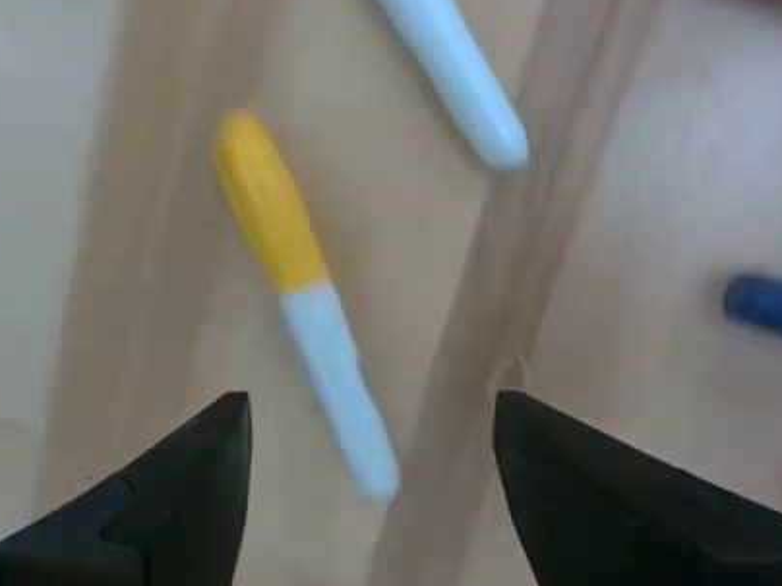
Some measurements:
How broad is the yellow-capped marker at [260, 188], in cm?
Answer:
1.2cm
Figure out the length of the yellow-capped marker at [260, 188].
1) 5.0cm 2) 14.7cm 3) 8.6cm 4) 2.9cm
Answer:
3
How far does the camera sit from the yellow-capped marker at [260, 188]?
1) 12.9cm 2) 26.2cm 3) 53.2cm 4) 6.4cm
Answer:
1
